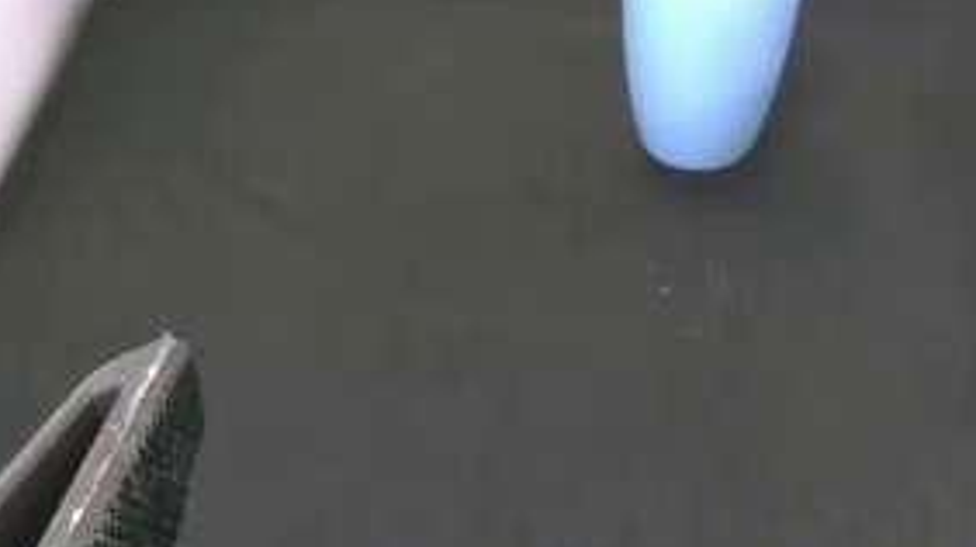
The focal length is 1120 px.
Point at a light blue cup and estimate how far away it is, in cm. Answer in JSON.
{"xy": [718, 77], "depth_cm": 46.7}
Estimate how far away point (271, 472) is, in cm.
40.1
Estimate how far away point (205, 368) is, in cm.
44.1
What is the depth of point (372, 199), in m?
0.518
